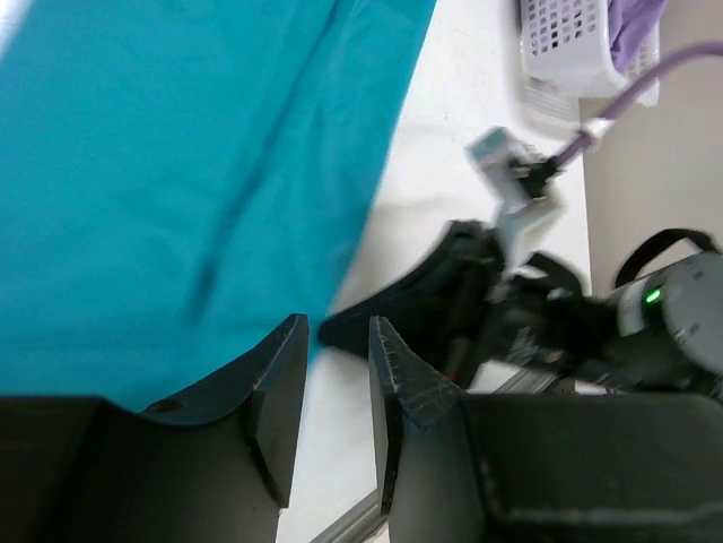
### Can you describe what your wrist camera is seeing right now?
A large piece of teal fabric is spread over a white surface, with dark gripper fingers in the foreground. Another black robot arm with a small green light and a purple cable reaches in from the right. A white plastic basket with something purple in it sits near the top right.

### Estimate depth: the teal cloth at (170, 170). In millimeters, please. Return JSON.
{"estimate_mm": 235}

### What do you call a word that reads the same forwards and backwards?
A palindrome

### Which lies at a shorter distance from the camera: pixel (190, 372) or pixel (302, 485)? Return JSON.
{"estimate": "pixel (190, 372)"}

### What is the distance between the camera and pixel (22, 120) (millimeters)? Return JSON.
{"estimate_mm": 190}

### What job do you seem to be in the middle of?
Handling laundry, perhaps folding fabric

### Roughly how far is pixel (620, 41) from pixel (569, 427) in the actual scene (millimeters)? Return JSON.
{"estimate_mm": 721}

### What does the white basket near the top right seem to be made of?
Plastic

